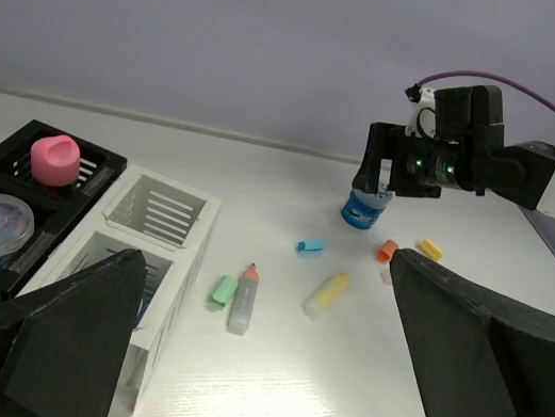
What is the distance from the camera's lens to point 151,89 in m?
0.72

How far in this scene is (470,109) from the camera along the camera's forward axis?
45.8cm

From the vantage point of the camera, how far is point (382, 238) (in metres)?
0.71

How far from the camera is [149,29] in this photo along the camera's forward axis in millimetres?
647

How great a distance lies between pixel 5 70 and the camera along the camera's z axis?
0.67 meters

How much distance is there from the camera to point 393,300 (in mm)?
616

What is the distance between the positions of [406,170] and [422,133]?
5.4cm

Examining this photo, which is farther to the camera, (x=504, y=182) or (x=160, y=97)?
(x=160, y=97)

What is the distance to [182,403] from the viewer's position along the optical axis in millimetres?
418

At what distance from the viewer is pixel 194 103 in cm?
74.8

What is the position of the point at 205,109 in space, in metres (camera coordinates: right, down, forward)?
(-0.131, -0.180, 0.759)

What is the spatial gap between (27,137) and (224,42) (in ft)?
1.19

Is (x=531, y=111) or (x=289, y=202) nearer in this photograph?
(x=289, y=202)

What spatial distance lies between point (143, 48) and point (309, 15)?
0.27 meters

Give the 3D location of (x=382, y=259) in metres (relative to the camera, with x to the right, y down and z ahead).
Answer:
(0.170, 0.082, 0.669)

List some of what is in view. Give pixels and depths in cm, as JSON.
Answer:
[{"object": "white tube", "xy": [243, 301], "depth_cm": 51.7}, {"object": "green stub", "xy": [224, 289], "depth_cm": 51.5}, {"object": "black tray", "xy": [94, 167], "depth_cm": 44.7}, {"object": "yellow stick", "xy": [327, 292], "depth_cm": 57.8}]

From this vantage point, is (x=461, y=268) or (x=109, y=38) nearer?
(x=109, y=38)

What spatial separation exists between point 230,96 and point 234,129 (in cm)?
7.1
